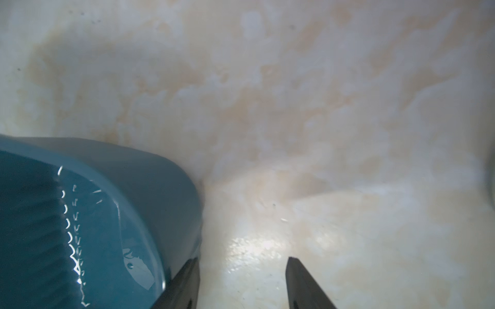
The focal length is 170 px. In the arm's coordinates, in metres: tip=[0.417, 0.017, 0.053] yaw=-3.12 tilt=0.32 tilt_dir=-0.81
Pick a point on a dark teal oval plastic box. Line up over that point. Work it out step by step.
Dark teal oval plastic box: pixel (100, 205)
Going straight down, the gripper lands at: (256, 222)
Gap right in the picture: about -0.136 m
Gap up in the picture: about 0.002 m
Picture right, in the arm's axes = (cos(yaw), sin(yaw)) = (cos(-3.12), sin(-3.12)) = (-1.000, -0.022)
Picture up, in the arm's axes = (-sin(yaw), cos(yaw)) = (0.022, -1.000)
Move = gap right * picture right + gap up * picture up = -0.136 * (-1.000, -0.022) + 0.002 * (0.022, -1.000) = (0.136, 0.001) m
New position = tip + move = (0.417, 0.017) + (0.136, 0.001) = (0.553, 0.018) m
Length of the move = sqrt(0.136^2 + 0.001^2) = 0.136 m
Lined up before moving (within 0.02 m)? 0.136 >= 0.02, so no
